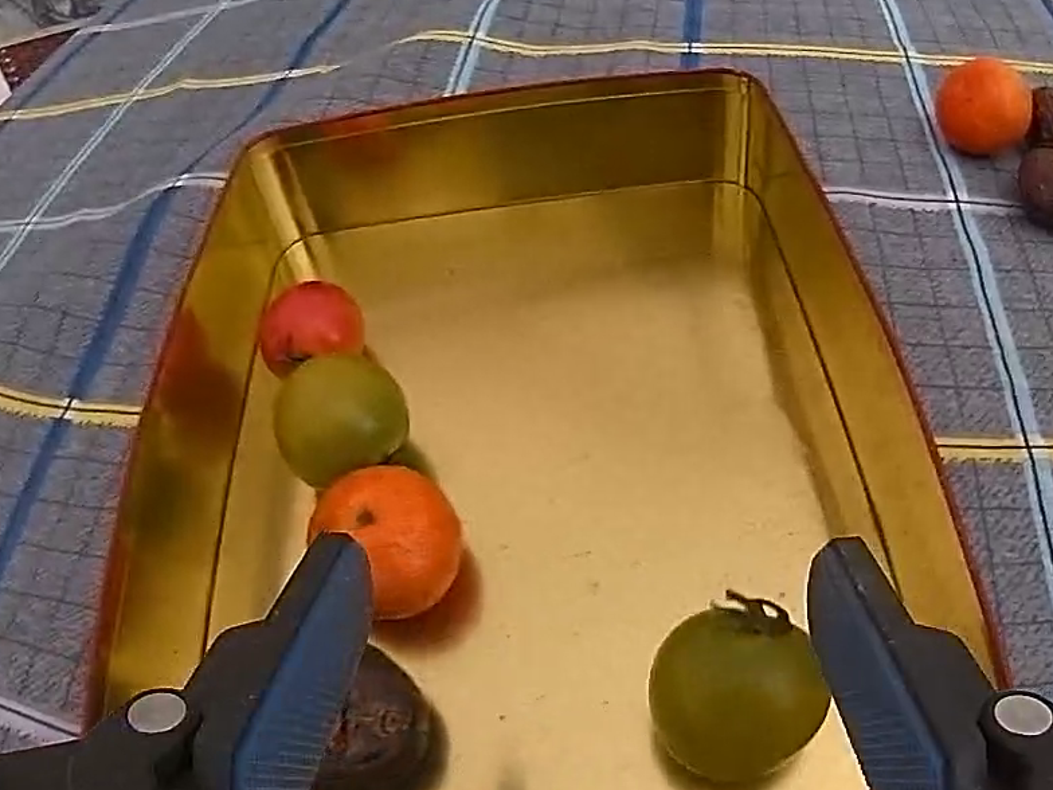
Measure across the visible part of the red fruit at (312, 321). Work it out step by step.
Real span ≈ 3.1 cm
Opposite edges: (258, 336), (361, 309)
Span in the image = √((361 - 258)² + (336 - 309)²) = 106 px
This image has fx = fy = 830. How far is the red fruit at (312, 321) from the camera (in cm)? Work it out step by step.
Depth = focal length · real span / span in the image = 830 · 3.1 / 106 = 24.3 cm
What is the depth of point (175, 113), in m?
0.38
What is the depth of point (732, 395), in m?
0.23
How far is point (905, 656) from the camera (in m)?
0.08
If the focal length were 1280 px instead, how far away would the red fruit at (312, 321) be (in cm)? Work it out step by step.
Depth = focal length · real span / span in the image = 1280 · 3.1 / 106 = 37.4 cm
